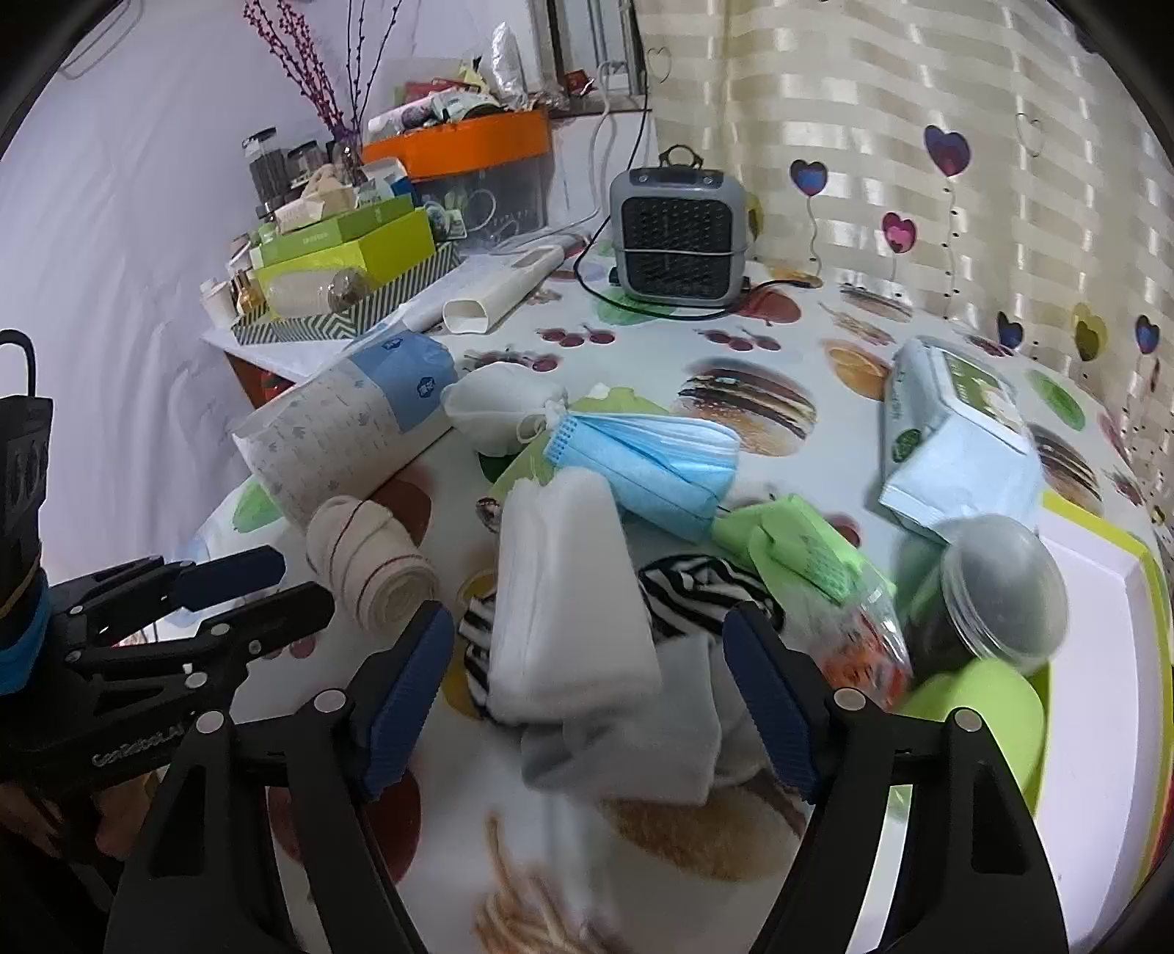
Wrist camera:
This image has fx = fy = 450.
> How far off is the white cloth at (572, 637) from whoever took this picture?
0.124 m.
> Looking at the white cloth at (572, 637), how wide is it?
0.045 m.
